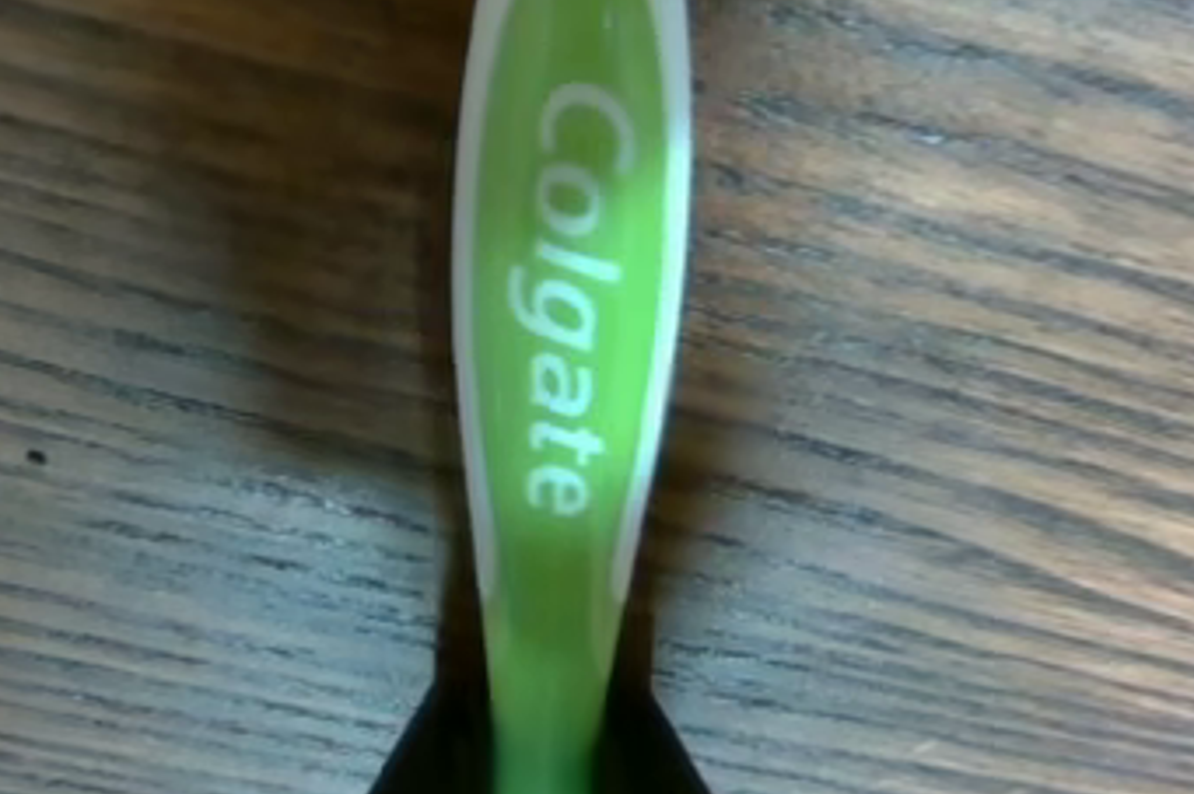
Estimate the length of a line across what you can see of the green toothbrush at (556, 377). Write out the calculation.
Real size ≈ 1.3 cm
Edge pixels: (459, 373), (665, 382)
Size in pixels = sqrt((665 - 459)^2 + (382 - 373)^2) = 206 px
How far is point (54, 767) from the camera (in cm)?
10.2
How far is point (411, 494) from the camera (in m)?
0.085
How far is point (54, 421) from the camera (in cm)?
8.3
